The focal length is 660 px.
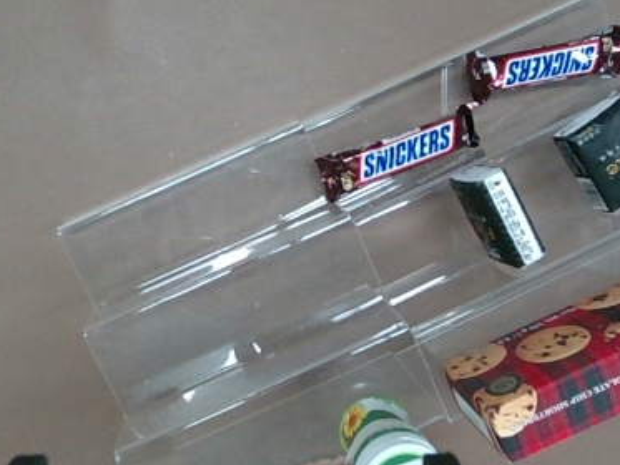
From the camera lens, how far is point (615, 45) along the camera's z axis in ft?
1.798

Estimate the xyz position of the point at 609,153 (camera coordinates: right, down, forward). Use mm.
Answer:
(216, -57, 488)

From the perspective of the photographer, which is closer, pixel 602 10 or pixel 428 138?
pixel 428 138

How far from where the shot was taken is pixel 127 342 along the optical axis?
0.575 meters

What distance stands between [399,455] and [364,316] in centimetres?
16.6

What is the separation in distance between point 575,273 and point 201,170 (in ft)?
1.100

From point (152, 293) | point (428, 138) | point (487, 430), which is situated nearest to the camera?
point (487, 430)

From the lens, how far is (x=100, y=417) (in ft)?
1.939

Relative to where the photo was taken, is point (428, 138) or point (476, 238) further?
point (476, 238)

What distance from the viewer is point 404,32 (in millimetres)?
574

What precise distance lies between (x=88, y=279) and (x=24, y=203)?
0.085m

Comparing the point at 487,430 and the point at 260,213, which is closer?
the point at 487,430

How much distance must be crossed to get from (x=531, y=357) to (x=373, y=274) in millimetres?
170

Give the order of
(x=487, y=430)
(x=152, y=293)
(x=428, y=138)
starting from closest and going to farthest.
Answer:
(x=487, y=430) → (x=428, y=138) → (x=152, y=293)

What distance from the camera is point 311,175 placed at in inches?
22.77

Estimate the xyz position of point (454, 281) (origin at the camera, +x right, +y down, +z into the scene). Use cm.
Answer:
(13.0, 4.4, 59.9)

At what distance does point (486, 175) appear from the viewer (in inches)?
18.88

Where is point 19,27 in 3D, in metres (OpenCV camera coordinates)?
(-0.241, -0.170, 0.540)

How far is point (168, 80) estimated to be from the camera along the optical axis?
1.829 feet

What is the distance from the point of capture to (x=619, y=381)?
1.334 feet

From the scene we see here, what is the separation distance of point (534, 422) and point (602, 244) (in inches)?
8.99

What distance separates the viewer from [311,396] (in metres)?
0.528

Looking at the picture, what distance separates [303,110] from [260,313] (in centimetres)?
18.3
